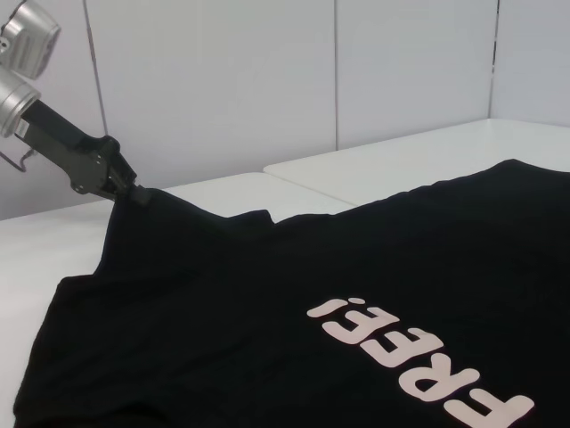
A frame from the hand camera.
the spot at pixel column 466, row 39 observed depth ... 42 in
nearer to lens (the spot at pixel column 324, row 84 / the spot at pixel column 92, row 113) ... The spot at pixel column 92, row 113
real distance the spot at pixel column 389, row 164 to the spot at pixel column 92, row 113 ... 18 in
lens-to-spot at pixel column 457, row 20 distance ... 41 in
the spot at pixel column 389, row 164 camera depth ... 34 in
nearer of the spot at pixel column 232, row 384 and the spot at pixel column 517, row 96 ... The spot at pixel column 232, row 384
